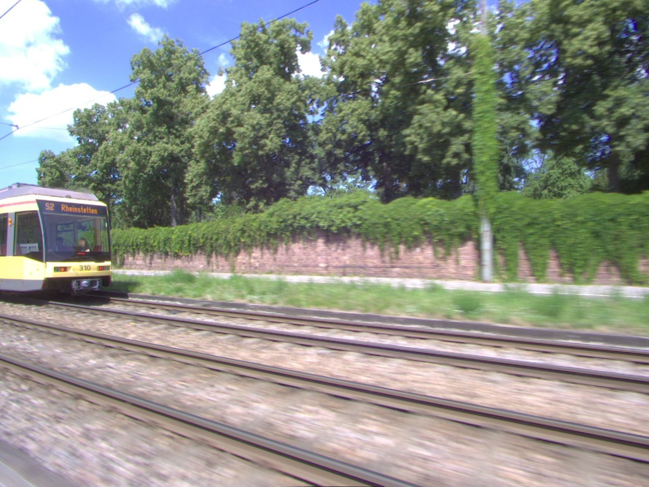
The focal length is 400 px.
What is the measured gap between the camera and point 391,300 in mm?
9205

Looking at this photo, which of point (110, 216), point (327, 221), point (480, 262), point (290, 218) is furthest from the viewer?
point (290, 218)

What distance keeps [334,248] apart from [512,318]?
11505mm

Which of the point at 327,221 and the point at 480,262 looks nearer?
the point at 480,262

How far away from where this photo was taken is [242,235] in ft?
70.5

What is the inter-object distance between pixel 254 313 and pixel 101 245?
7.67 meters

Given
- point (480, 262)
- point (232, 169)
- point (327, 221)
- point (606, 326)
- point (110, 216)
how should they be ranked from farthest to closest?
1. point (232, 169)
2. point (327, 221)
3. point (480, 262)
4. point (110, 216)
5. point (606, 326)

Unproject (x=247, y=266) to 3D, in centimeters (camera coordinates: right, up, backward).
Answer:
(-414, -119, -2160)

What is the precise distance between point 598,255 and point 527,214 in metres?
2.40

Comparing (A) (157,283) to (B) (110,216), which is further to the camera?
(A) (157,283)

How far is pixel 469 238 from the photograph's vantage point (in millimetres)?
14479

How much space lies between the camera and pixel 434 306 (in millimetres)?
8424

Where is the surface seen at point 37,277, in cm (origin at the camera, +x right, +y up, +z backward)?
(-802, -91, -1125)

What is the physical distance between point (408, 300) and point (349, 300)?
139 cm

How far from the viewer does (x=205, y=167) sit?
85.0 ft

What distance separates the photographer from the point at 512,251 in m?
13.4

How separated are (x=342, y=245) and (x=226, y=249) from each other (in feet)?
25.2

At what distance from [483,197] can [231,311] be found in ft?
29.5

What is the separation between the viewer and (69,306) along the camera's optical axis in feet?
35.8

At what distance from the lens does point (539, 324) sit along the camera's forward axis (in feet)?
22.0

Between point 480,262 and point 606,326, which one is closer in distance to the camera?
point 606,326

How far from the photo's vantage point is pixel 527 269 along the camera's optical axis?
13341 millimetres

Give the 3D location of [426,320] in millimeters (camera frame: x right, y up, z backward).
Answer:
(1968, -1430, -7612)
